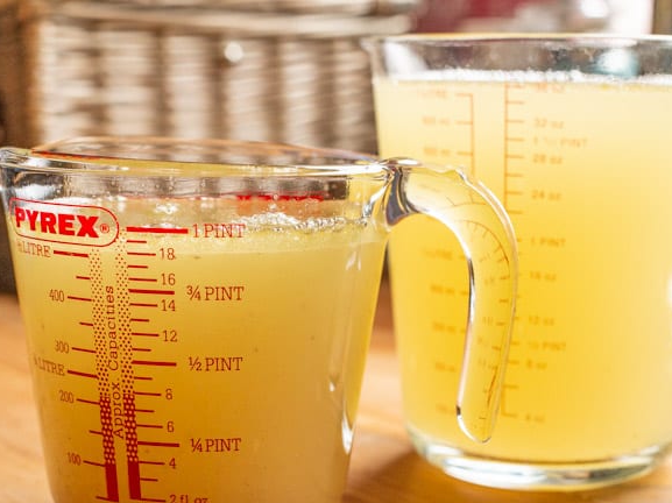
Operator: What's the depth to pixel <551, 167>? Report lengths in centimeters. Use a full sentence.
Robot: The distance from the camera to pixel <551, 167> is 45.9 cm.
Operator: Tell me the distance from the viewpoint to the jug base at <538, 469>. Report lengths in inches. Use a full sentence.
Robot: The distance between the lens and the jug base at <538, 469> is 18.9 in.
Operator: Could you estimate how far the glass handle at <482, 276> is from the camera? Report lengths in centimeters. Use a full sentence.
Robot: From where the picture was taken, the glass handle at <482, 276> is about 44.0 cm away.
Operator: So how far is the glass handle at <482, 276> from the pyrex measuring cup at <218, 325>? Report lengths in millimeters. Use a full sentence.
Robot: The glass handle at <482, 276> and the pyrex measuring cup at <218, 325> are 77 mm apart.
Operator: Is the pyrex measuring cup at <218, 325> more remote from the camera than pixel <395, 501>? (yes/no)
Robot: No
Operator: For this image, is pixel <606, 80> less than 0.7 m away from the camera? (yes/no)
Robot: Yes
